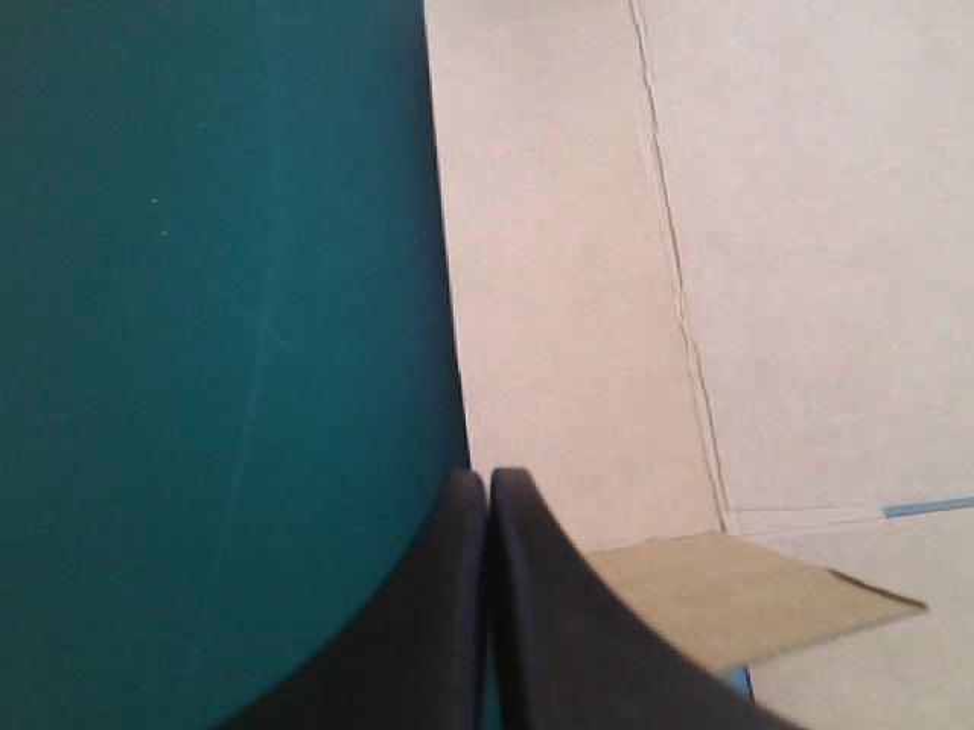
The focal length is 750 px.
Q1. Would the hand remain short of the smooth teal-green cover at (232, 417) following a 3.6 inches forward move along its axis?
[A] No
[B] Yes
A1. [B]

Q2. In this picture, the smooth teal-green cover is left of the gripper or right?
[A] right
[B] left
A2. [B]

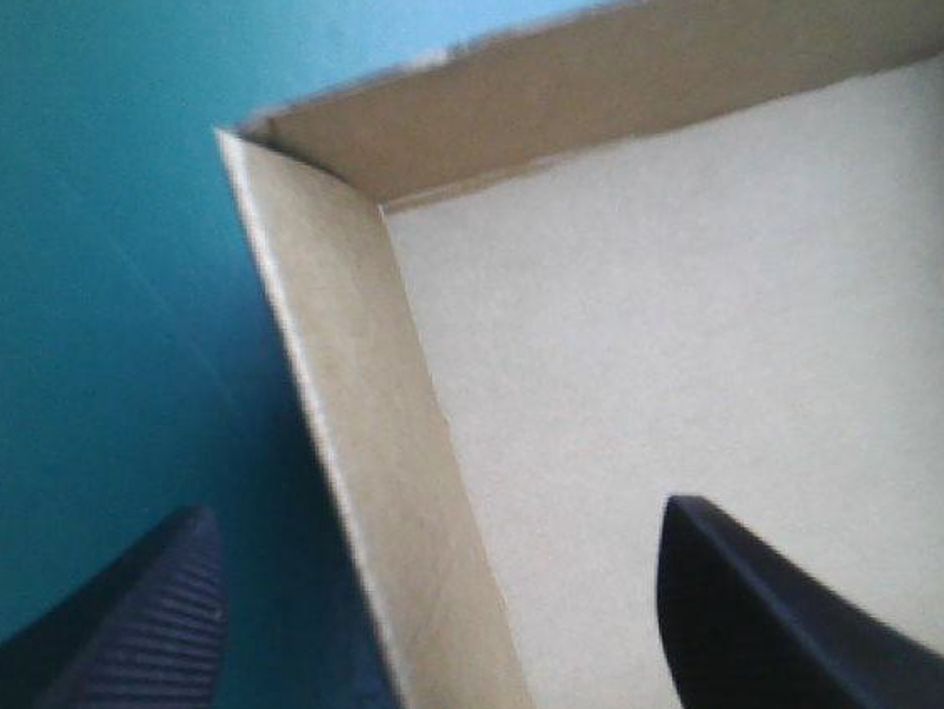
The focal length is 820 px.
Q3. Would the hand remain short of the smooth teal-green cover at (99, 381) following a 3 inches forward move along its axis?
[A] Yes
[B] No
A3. [A]

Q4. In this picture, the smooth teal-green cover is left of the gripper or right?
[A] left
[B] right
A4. [A]

